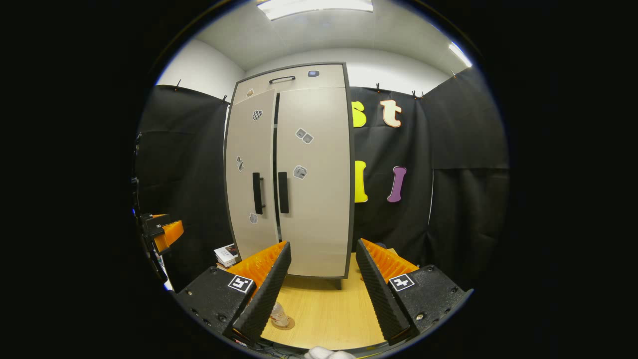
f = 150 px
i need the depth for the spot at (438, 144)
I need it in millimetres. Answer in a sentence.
Relative to the camera, the spot at (438, 144) sits at a depth of 798 mm.
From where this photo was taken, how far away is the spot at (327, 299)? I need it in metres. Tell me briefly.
The spot at (327, 299) sits 0.476 m from the camera.
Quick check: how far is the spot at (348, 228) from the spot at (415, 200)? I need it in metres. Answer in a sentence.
A straight line from the spot at (348, 228) to the spot at (415, 200) would be 0.792 m long.
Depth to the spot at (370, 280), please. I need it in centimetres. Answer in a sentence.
The z-distance from the camera to the spot at (370, 280) is 9.1 cm.
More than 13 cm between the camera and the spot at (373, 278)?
No
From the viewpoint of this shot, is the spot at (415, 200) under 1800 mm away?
Yes
